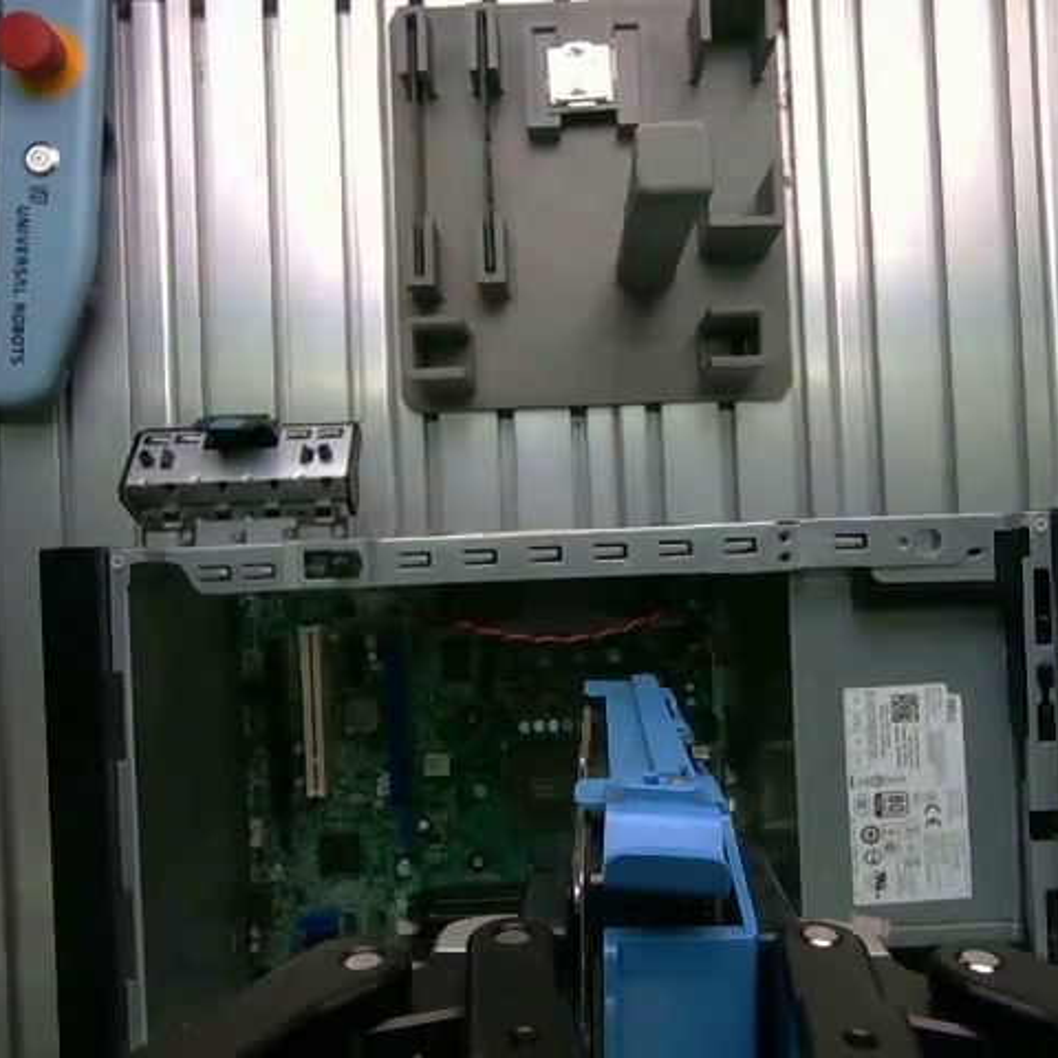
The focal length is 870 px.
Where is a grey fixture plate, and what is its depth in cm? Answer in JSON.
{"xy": [589, 199], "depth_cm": 46.6}
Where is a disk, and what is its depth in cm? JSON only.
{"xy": [644, 840], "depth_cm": 12.1}
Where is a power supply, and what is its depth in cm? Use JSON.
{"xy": [907, 774], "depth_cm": 31.1}
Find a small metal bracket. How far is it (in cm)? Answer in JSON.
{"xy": [241, 474], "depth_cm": 33.6}
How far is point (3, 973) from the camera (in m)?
0.468
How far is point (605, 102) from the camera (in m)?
0.454
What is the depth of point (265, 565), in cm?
29.6
